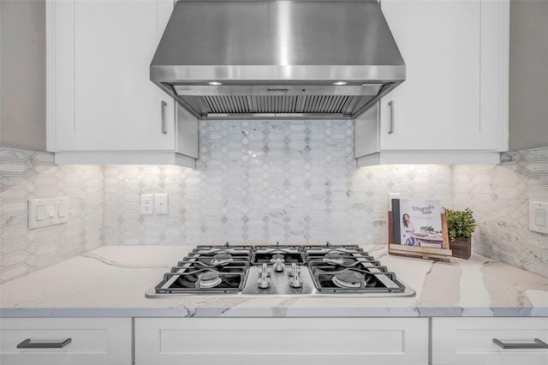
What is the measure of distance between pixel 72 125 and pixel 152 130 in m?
0.37

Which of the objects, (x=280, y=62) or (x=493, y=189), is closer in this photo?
(x=280, y=62)

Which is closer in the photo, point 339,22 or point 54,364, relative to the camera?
point 54,364

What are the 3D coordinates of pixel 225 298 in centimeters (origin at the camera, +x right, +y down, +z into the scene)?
(-16, 39, 94)

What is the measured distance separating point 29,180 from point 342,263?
1395 millimetres

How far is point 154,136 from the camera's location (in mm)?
1271

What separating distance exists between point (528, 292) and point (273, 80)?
3.92 feet

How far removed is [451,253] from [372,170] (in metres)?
0.58

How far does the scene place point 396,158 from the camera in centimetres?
131

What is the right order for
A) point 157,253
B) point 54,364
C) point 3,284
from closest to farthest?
point 54,364 → point 3,284 → point 157,253

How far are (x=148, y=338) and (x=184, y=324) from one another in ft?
0.41

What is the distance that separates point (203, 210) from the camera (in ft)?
5.46

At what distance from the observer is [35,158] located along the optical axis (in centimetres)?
123

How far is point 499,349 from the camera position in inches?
36.1

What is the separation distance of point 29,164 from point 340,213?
60.3 inches

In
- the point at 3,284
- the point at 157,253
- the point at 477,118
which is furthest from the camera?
the point at 157,253

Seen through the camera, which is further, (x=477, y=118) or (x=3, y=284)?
(x=477, y=118)

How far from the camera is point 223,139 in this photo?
5.46 feet

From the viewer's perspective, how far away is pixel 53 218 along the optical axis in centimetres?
130

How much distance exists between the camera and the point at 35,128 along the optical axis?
1.23 meters

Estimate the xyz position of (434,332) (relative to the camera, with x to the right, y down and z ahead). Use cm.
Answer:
(52, 48, 91)

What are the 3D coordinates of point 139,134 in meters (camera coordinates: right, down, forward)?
(-0.61, -0.21, 1.27)

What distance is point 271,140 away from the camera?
166 centimetres
